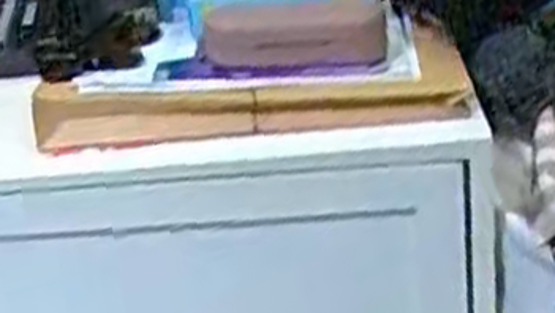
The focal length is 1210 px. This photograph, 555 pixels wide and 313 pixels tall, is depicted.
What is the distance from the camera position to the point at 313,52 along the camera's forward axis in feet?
3.867

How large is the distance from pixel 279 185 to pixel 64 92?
207mm

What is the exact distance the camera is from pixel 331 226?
1.077m

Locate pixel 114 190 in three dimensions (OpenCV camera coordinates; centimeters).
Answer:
(-14.5, 3.0, 107.4)

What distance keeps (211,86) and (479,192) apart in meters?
0.253

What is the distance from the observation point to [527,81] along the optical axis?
1111mm

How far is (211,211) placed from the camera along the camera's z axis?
1.077 metres

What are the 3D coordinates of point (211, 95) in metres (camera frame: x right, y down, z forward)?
(-0.058, -0.054, 1.061)

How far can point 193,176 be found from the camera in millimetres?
1072

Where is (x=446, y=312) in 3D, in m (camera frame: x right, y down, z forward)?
(0.152, 0.140, 1.101)

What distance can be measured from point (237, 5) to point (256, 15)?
0.023 m

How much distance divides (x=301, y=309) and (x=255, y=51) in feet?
0.808

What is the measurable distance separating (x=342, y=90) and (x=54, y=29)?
0.447 metres

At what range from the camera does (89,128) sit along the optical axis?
1056 millimetres

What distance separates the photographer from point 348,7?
1.174 metres

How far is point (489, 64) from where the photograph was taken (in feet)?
3.662

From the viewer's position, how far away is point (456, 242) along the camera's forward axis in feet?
3.526

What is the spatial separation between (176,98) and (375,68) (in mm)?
184
